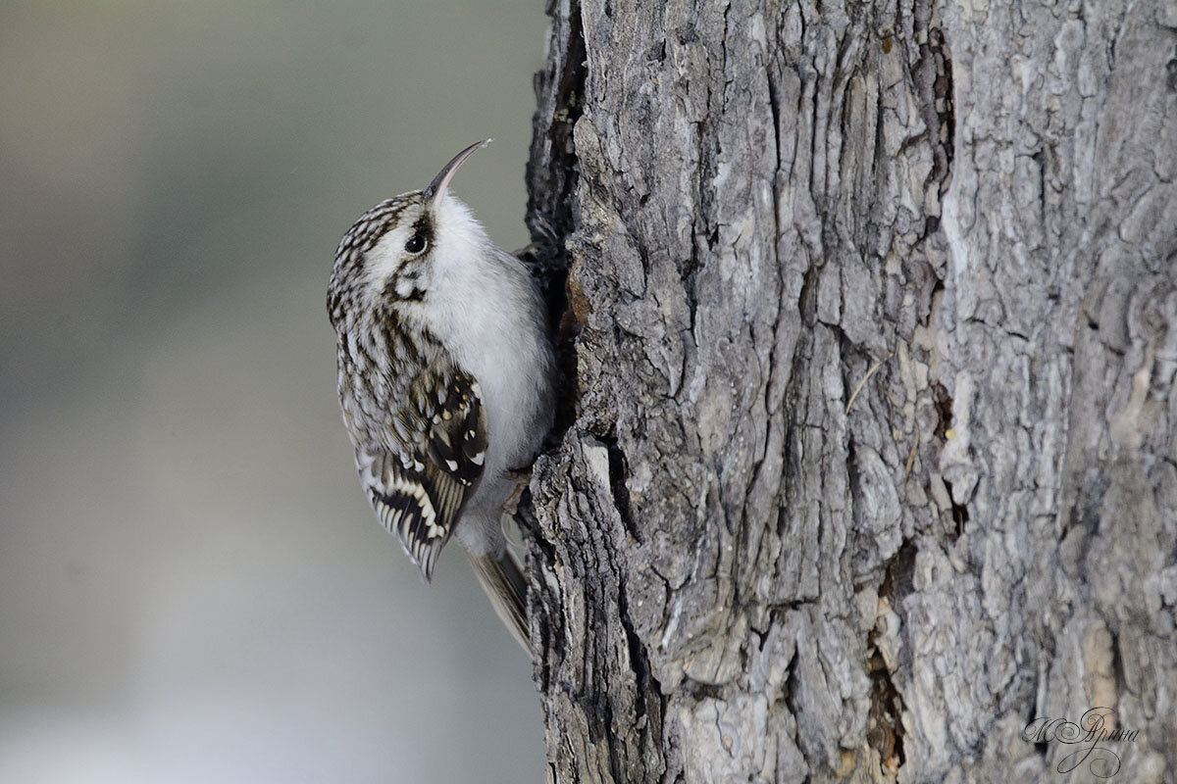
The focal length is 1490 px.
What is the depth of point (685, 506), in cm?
21.3
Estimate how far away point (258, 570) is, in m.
0.353
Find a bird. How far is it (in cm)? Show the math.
Location: (443, 378)
Opposite edges: (412, 192), (525, 650)
Size in pixels = √((525 − 412)² + (650 − 192)²) = 472 px
True size ≈ 9.0 cm
Distance = focal length × true size / size in pixels = 1490 × 9.0 / 472 = 28.4 cm
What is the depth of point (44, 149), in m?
0.346
